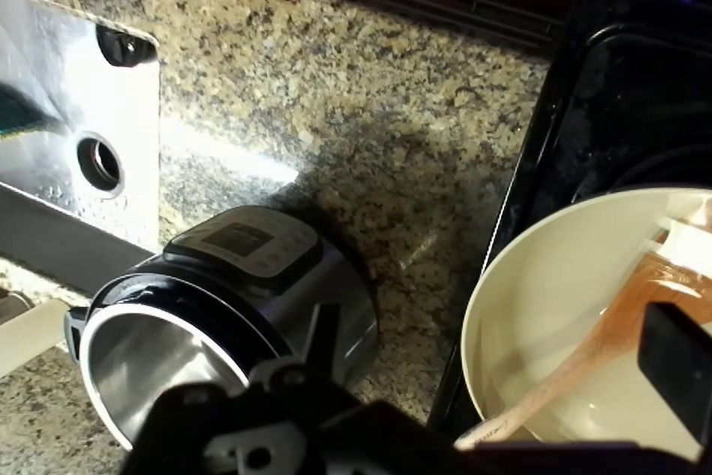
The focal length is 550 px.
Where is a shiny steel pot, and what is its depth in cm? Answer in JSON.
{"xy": [205, 314], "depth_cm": 43.2}
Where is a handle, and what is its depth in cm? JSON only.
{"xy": [75, 320], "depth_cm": 50.4}
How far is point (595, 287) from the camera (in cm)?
43.3
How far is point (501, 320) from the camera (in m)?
0.470
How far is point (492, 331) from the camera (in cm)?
47.4
